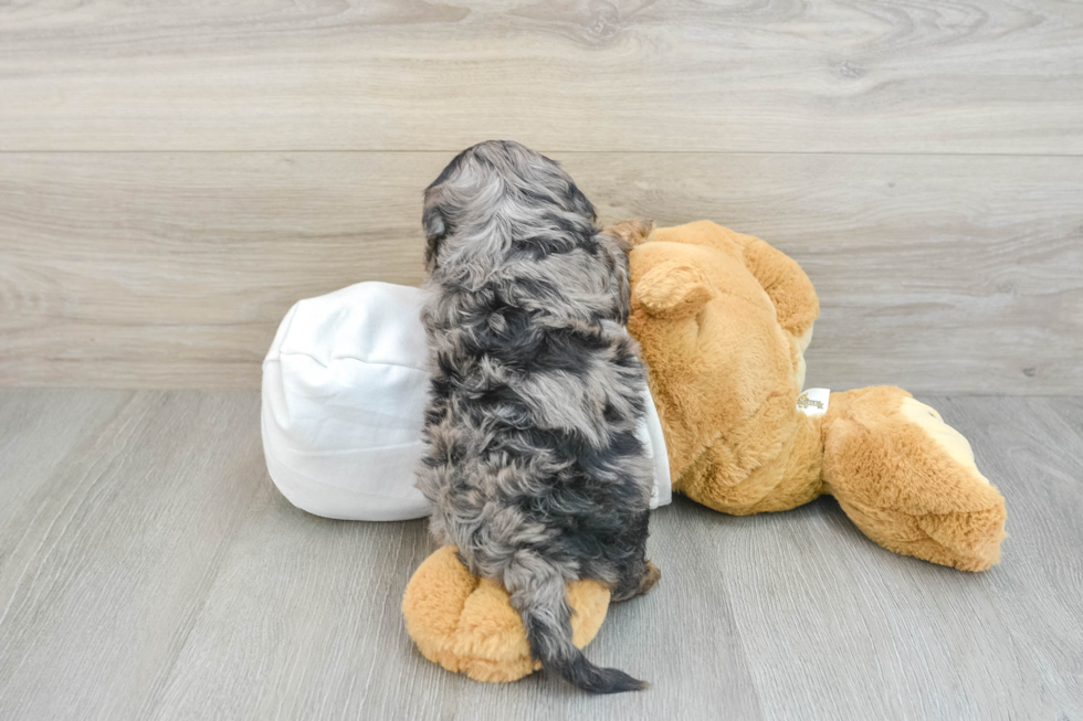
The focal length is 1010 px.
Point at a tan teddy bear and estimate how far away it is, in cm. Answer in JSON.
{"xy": [743, 437], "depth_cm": 60.1}
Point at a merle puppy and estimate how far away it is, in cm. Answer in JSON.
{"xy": [533, 393], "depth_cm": 51.6}
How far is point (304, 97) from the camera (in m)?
0.704
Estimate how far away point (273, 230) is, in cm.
74.5
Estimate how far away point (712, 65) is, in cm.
69.0
